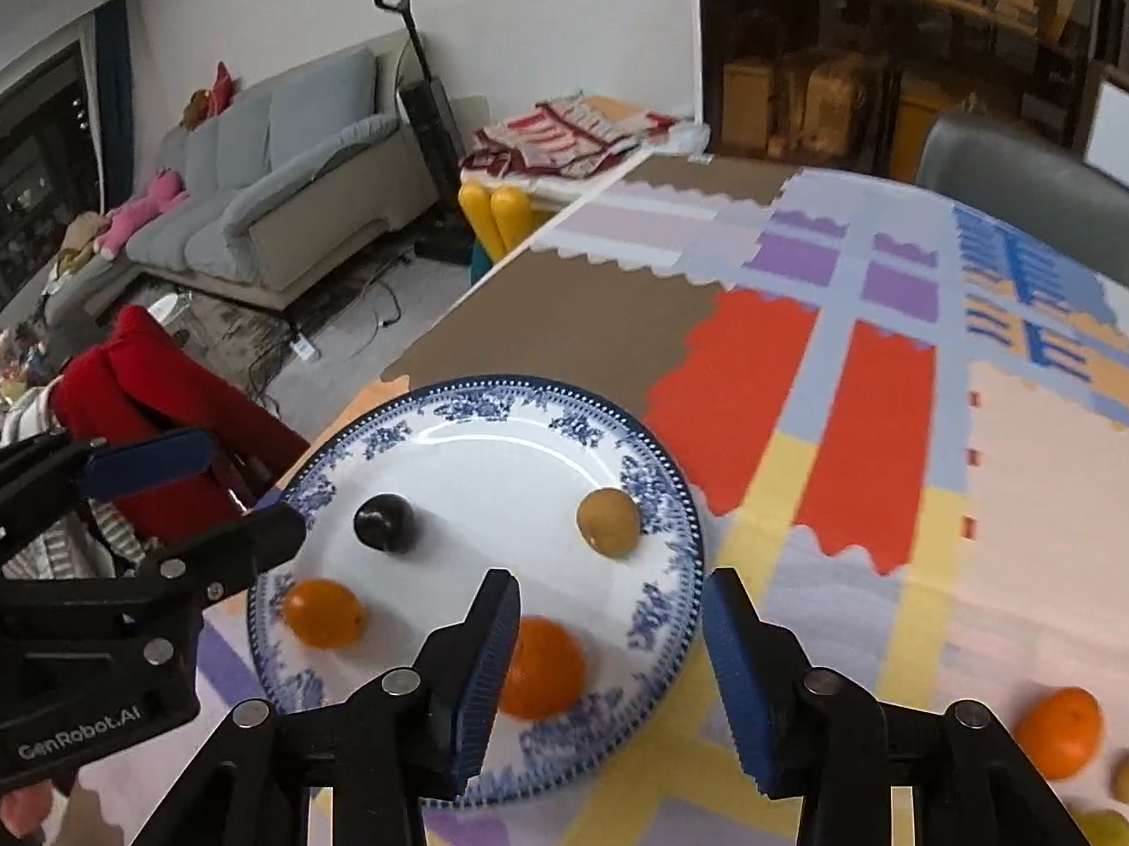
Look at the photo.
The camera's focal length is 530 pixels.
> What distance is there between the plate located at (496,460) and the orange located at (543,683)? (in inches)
5.0 inches
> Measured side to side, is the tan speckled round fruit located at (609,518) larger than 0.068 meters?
No
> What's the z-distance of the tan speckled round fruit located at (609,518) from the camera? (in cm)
21.3 centimeters
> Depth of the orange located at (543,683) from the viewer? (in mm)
163 millimeters
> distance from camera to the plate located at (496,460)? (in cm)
26.1 centimeters
